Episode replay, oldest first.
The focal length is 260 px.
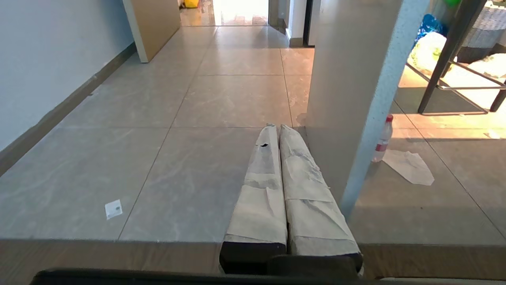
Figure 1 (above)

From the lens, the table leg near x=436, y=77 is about 1.23 m away.
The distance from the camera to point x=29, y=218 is 0.89 m.
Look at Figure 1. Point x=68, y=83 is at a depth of 1.42 m.
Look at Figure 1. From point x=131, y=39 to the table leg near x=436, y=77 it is 2.15 m.
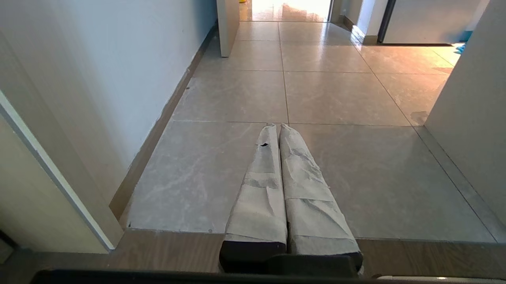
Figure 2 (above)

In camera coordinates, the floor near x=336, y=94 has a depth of 1.51 m.
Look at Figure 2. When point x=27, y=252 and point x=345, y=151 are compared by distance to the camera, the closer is point x=27, y=252.
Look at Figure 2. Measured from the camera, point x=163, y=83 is 1.25 m away.
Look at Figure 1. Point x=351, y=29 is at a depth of 0.60 m.
